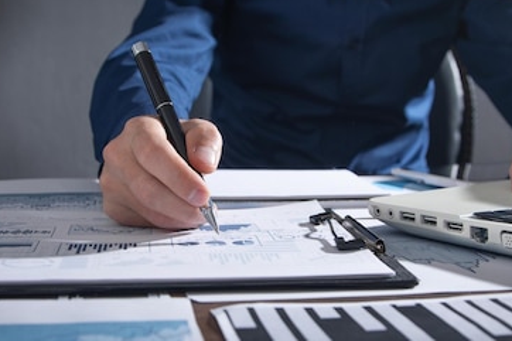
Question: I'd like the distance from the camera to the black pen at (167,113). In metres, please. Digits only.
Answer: 0.756

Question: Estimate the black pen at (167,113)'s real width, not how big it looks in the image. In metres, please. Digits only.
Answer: 0.013

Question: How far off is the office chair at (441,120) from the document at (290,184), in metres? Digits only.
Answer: 0.495

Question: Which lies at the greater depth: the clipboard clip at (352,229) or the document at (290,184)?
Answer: document

